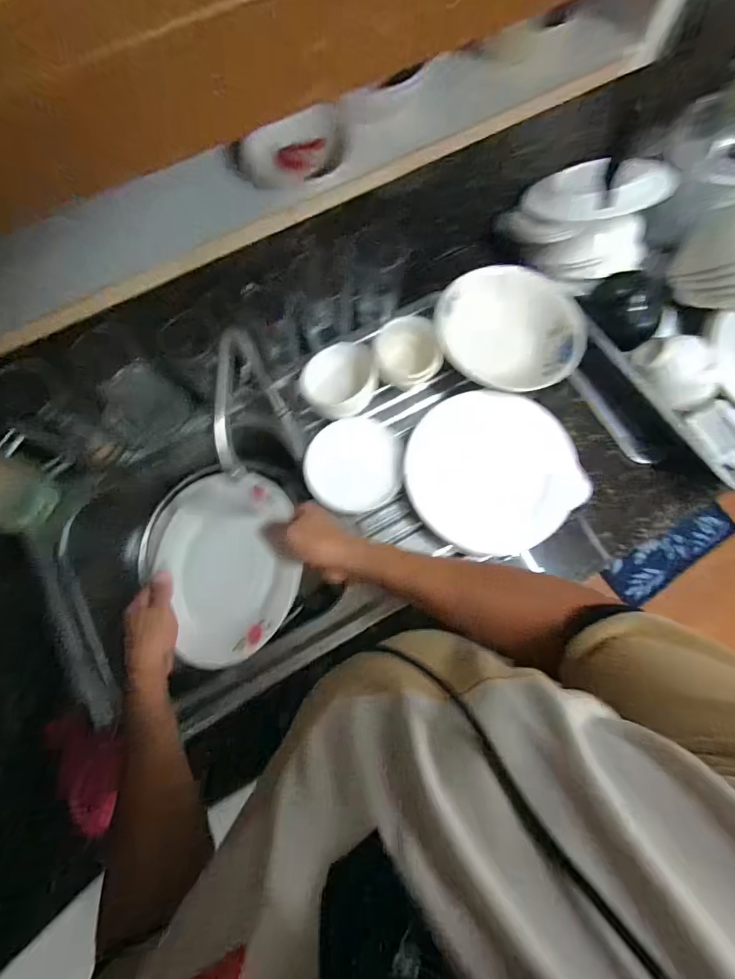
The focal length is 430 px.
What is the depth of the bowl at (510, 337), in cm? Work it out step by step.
Endpoints: (435, 329), (588, 329)
Actual span ≈ 24.2 cm
Apparent span = 588 - 435 = 153 px
Depth = focal length · actual span / apparent span = 430 · 24.2 / 153 = 68.0 cm
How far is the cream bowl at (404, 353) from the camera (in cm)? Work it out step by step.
Endpoints: (396, 318), (419, 386)
Actual span ≈ 11.3 cm
Apparent span = √((419 - 396)² + (386 - 318)²) = 72 px
Depth = focal length · actual span / apparent span = 430 · 11.3 / 72 = 67.5 cm
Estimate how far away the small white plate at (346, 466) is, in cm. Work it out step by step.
Endpoints: (354, 417), (354, 516)
Actual span ≈ 15.2 cm
Apparent span = 516 - 417 = 99 px
Depth = focal length · actual span / apparent span = 430 · 15.2 / 99 = 66.0 cm
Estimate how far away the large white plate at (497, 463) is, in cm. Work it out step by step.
Endpoints: (404, 484), (592, 486)
Actual span ≈ 27.8 cm
Apparent span = √((592 - 404)² + (486 - 484)²) = 188 px
Depth = focal length · actual span / apparent span = 430 · 27.8 / 188 = 63.6 cm
